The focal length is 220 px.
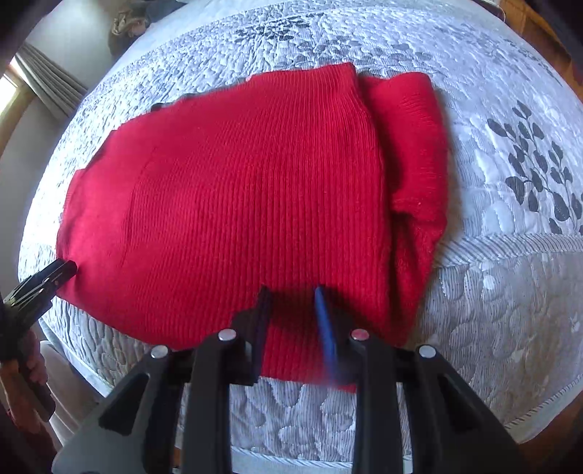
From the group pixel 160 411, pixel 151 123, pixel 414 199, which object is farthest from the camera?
pixel 151 123

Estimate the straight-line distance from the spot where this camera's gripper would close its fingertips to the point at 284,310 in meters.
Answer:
0.01

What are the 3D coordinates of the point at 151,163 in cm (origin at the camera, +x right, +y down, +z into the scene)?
(-13.8, -7.4, 17.9)

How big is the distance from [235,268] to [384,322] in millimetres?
87

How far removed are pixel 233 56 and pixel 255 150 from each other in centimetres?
28.3

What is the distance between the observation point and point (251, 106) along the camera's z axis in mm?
176

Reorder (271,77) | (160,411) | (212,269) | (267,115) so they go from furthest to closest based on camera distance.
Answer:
(271,77)
(267,115)
(212,269)
(160,411)

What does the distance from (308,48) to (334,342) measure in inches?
13.35

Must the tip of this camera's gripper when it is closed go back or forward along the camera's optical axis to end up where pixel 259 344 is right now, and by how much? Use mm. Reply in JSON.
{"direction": "back", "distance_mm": 48}

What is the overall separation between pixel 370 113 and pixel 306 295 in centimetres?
12.7

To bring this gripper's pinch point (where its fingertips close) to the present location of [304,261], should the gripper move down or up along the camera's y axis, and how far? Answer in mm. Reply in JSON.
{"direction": "up", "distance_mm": 25}

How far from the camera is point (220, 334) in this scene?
0.252ft

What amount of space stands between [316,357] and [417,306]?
0.207 ft

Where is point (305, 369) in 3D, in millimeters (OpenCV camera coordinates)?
(8, 71, 108)

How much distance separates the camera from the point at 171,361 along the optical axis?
0.06 metres

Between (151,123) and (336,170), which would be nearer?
(336,170)

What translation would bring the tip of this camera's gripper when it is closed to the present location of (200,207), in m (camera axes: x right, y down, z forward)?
(-0.063, -0.058, 0.013)

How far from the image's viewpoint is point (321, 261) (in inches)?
4.58

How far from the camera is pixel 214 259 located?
5.10 inches

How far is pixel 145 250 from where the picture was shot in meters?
0.15

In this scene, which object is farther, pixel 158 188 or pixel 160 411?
pixel 158 188

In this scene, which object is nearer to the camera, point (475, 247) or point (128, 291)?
point (475, 247)

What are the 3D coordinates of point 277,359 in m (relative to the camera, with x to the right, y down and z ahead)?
(-0.008, 0.066, 0.111)

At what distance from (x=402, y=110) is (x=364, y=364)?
16.3cm

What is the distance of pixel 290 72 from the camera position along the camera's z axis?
0.626ft

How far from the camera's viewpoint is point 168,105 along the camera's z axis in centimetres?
24.3

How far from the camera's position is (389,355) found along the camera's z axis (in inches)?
2.53
